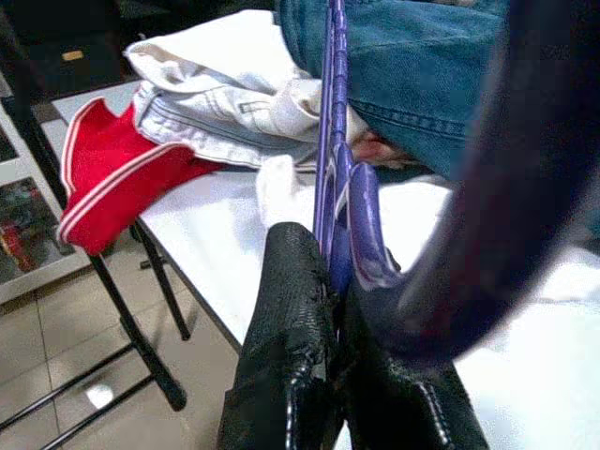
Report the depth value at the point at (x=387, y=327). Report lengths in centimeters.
6.3 cm.
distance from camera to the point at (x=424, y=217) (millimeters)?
Estimated at 237 mm.
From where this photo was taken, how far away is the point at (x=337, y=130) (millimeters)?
Depth: 139 mm.
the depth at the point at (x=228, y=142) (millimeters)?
Its depth is about 375 mm.
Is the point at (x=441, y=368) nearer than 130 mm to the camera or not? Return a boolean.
True
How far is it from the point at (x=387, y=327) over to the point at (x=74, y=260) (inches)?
About 58.0 in, straight-line.
